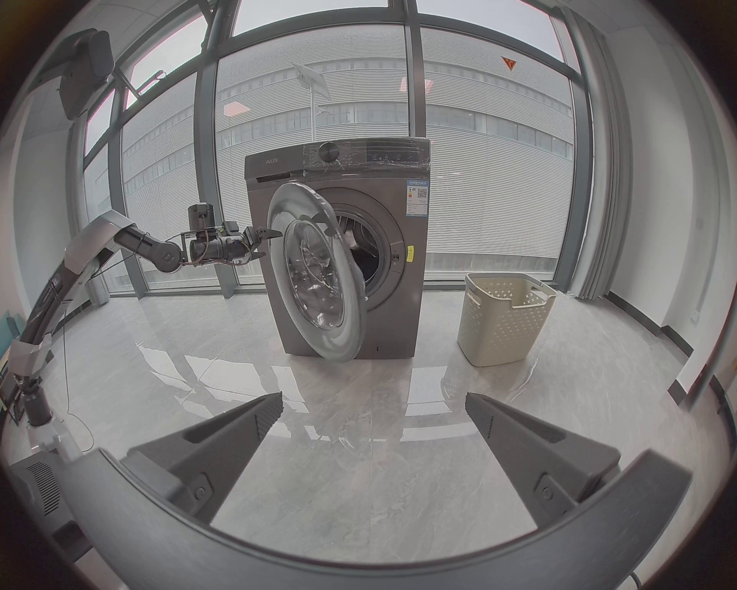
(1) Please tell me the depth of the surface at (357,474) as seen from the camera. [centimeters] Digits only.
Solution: 44.1
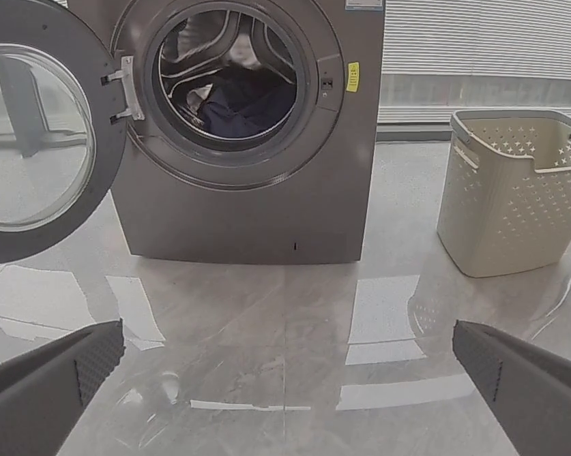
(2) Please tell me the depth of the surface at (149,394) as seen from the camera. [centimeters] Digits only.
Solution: 63.6
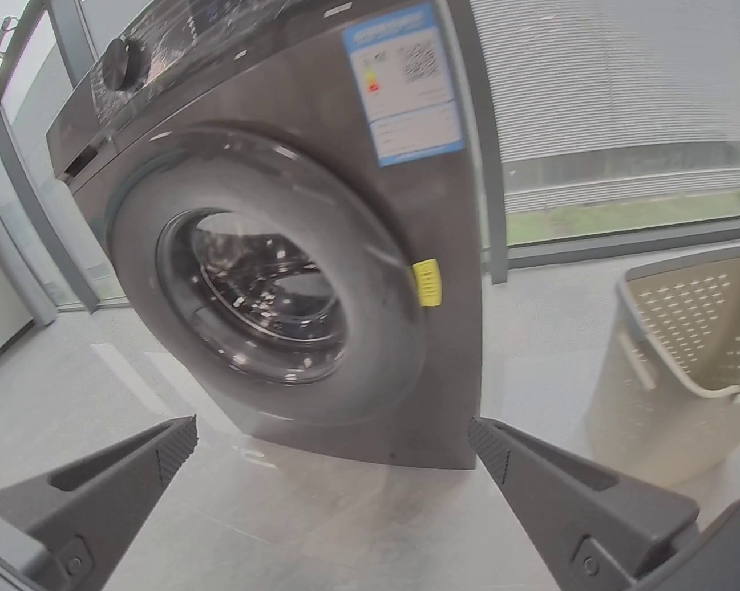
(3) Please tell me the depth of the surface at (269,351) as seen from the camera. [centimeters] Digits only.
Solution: 49.6
